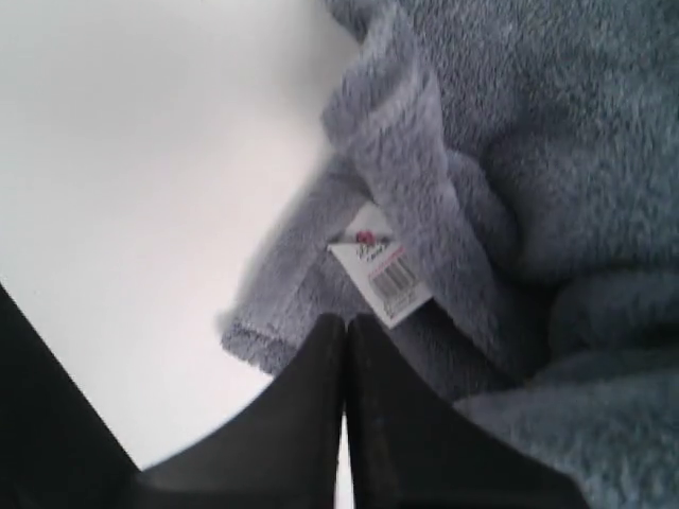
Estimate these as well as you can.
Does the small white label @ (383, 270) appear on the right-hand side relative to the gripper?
yep

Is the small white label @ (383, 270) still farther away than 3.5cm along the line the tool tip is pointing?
yep

